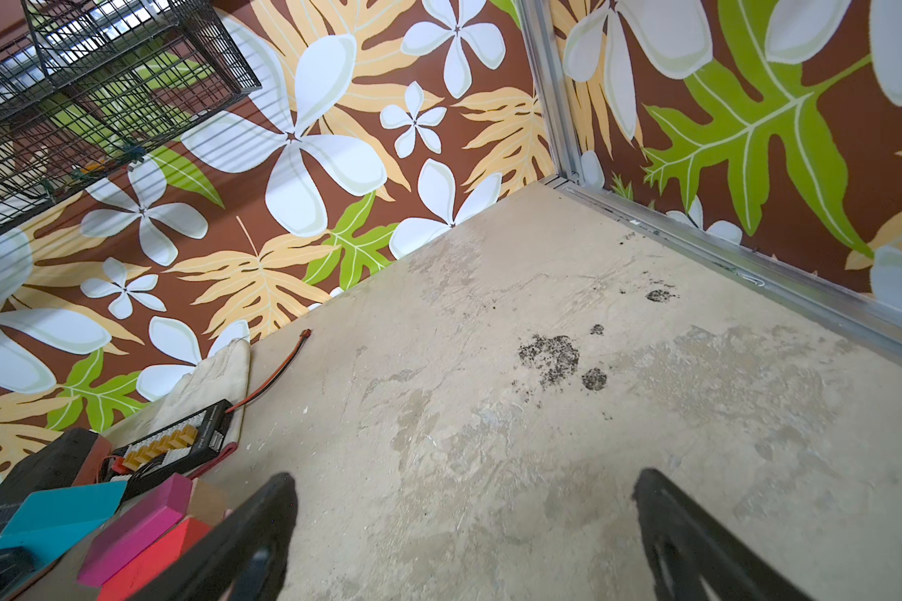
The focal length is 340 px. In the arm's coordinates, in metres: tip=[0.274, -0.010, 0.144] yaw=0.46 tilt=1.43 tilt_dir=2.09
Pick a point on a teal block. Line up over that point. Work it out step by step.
Teal block: pixel (77, 514)
Where the gripper would land: below the picture
Offset right in the picture ~ -0.245 m
Offset up in the picture ~ 0.046 m
Picture right, in the arm's axes = (cos(yaw), sin(yaw)) = (cos(0.46), sin(0.46)) = (0.896, 0.444)
Picture up, in the arm's axes = (-sin(yaw), cos(yaw)) = (-0.444, 0.896)
Move = offset right * picture right + offset up * picture up = -0.245 * (0.896, 0.444) + 0.046 * (-0.444, 0.896) = (-0.240, -0.068) m
Goal = tip + move = (0.274, -0.010) + (-0.240, -0.068) = (0.034, -0.078) m
Distance to move = sqrt((-0.240)**2 + (-0.068)**2) = 0.249 m
Already lined up (within 0.02 m)? 0.249 >= 0.02, so no
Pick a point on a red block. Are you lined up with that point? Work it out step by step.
Red block: pixel (168, 549)
Where the gripper would land: below the picture
Offset right in the picture ~ -0.230 m
Offset up in the picture ~ 0.043 m
Picture right, in the arm's axes = (cos(yaw), sin(yaw)) = (cos(0.46), sin(0.46)) = (0.896, 0.444)
Picture up, in the arm's axes = (-sin(yaw), cos(yaw)) = (-0.444, 0.896)
Move = offset right * picture right + offset up * picture up = -0.230 * (0.896, 0.444) + 0.043 * (-0.444, 0.896) = (-0.225, -0.064) m
Goal = tip + move = (0.274, -0.010) + (-0.225, -0.064) = (0.049, -0.074) m
Distance to move = sqrt((-0.225)**2 + (-0.064)**2) = 0.234 m
Lined up (within 0.02 m)? 0.234 >= 0.02, so no
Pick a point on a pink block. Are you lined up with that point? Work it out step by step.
Pink block: pixel (158, 512)
Where the gripper would land: below the picture
Offset right in the picture ~ -0.235 m
Offset up in the picture ~ 0.059 m
Picture right, in the arm's axes = (cos(yaw), sin(yaw)) = (cos(0.46), sin(0.46)) = (0.896, 0.444)
Picture up, in the arm's axes = (-sin(yaw), cos(yaw)) = (-0.444, 0.896)
Move = offset right * picture right + offset up * picture up = -0.235 * (0.896, 0.444) + 0.059 * (-0.444, 0.896) = (-0.237, -0.051) m
Goal = tip + move = (0.274, -0.010) + (-0.237, -0.051) = (0.037, -0.061) m
Distance to move = sqrt((-0.237)**2 + (-0.051)**2) = 0.242 m
Lined up (within 0.02 m)? 0.242 >= 0.02, so no
